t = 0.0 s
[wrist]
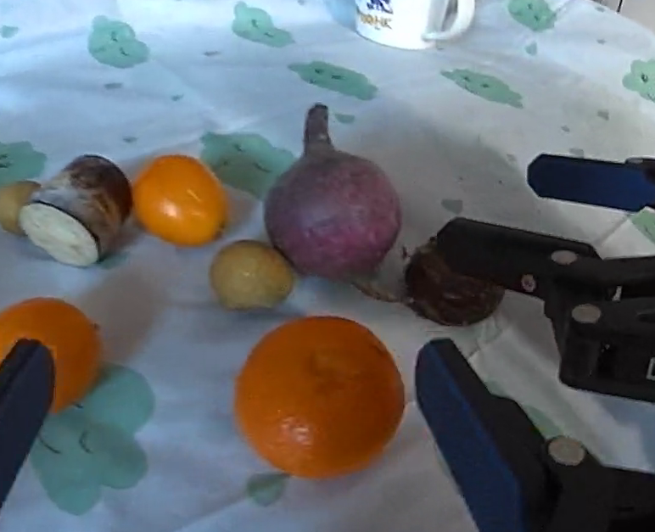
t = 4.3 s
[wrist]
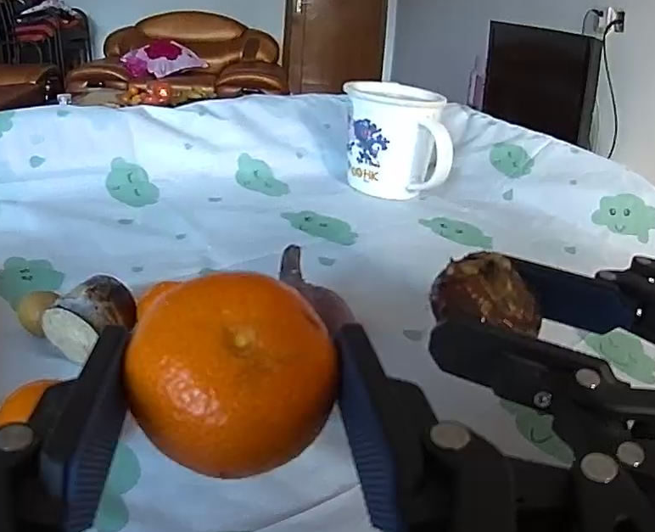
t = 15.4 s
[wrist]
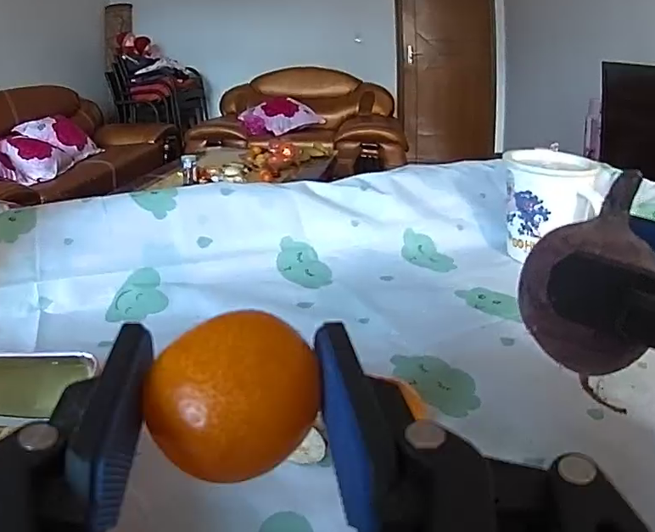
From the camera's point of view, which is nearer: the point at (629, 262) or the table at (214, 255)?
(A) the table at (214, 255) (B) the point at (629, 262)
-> B
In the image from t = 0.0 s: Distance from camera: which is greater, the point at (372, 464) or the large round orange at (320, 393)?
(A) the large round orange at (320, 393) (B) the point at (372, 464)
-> B
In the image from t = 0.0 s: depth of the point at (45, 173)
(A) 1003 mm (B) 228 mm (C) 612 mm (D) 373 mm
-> B
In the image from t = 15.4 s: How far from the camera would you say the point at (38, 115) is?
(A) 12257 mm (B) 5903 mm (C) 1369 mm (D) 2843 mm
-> D
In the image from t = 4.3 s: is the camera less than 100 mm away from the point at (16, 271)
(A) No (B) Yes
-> A
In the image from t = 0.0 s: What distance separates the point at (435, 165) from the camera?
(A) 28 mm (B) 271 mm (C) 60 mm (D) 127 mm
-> B
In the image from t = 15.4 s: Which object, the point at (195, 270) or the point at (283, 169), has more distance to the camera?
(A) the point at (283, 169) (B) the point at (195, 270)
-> A
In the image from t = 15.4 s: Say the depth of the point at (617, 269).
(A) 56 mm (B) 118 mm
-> B
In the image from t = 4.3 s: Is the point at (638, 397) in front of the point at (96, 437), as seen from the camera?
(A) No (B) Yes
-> A
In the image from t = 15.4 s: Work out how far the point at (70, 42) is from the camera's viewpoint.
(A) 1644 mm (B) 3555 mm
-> B
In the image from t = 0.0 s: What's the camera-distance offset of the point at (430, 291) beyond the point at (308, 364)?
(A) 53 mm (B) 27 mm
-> A
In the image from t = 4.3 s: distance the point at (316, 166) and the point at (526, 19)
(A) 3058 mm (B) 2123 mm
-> B
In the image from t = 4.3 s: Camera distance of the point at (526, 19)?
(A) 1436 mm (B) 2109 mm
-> B
